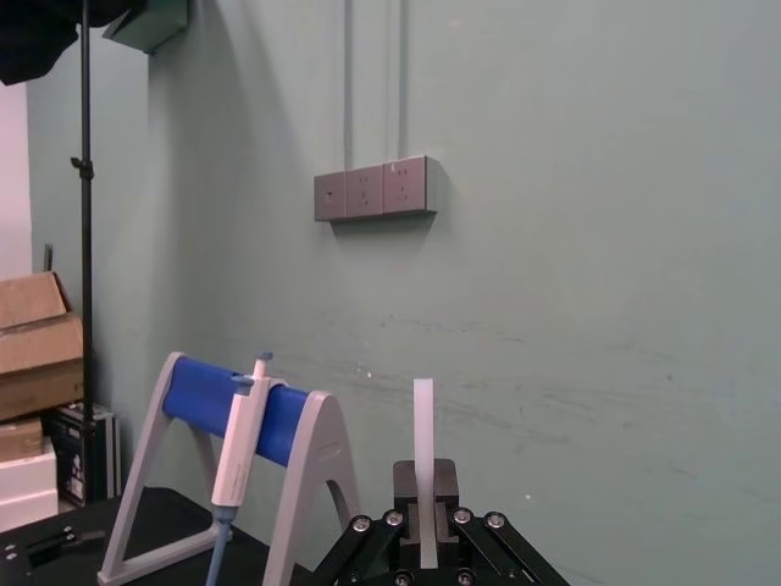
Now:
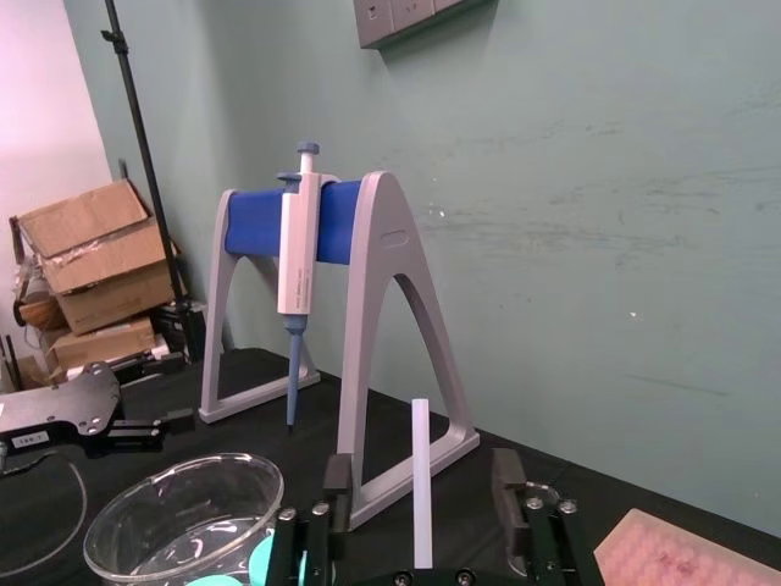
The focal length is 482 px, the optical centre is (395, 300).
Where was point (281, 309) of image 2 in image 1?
[215, 500]
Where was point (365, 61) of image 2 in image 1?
[317, 230]
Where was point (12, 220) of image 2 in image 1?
out of view
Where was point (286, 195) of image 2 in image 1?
[237, 396]
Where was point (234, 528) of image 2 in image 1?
out of view
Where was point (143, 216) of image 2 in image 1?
[61, 311]
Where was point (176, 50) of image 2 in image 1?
[136, 167]
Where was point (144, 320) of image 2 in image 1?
[34, 422]
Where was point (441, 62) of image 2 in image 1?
[383, 248]
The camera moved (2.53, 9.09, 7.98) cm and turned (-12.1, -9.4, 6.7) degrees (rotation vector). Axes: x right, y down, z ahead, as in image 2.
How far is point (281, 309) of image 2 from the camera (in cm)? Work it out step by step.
Match in image 1: (215, 500)
Lens distortion: small
Without the rotation = (215, 500) rotated by (12.1, 9.4, -6.7) degrees = (325, 396)
Parallax in y = 396 - 309 = 87 px
Pixels from centre = 396 - 300 = 96 px
Depth = (focal length * move down - pixels from centre * move ahead) / parallax = (482 * 9.09 - 96 * 7.98) / 87 = (4381.38 - 766.08) / 87 = 3615.3 / 87 = 41.6 cm
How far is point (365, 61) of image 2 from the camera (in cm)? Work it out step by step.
Match in image 1: (317, 230)
Lens distortion: small
Without the rotation = (317, 230) rotated by (12.1, 9.4, -6.7) degrees = (381, 129)
Parallax in y = 129 - 61 = 68 px
Pixels from centre = 129 - 300 = -171 px
Depth = (focal length * move down - pixels from centre * move ahead) / parallax = (482 * 9.09 - (-171) * 7.98) / 68 = (4381.38 - (-1364.58)) / 68 = 5745.96 / 68 = 84.5 cm
